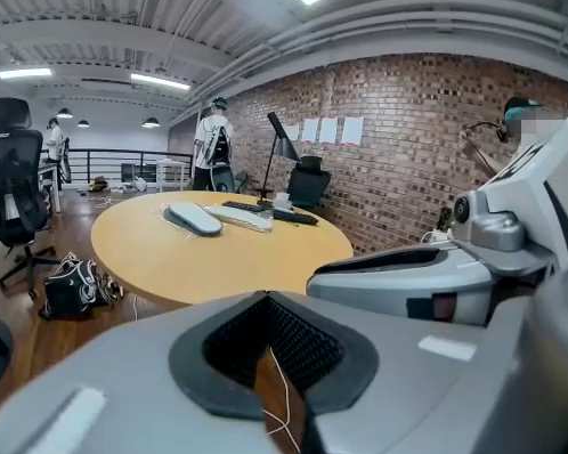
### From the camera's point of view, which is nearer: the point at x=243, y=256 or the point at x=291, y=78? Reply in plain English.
In the depth comparison of the point at x=243, y=256 and the point at x=291, y=78, the closer one is the point at x=243, y=256.

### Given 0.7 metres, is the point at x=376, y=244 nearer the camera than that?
No

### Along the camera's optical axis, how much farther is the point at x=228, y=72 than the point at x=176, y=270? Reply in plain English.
Along the optical axis, the point at x=228, y=72 lies beyond the point at x=176, y=270 by 2.06 metres.

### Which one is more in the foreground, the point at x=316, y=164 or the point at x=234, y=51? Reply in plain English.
Of the point at x=316, y=164 and the point at x=234, y=51, the camera is closer to the point at x=316, y=164.

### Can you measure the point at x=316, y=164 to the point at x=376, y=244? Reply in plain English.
The distance from the point at x=316, y=164 to the point at x=376, y=244 is 1.00 metres.

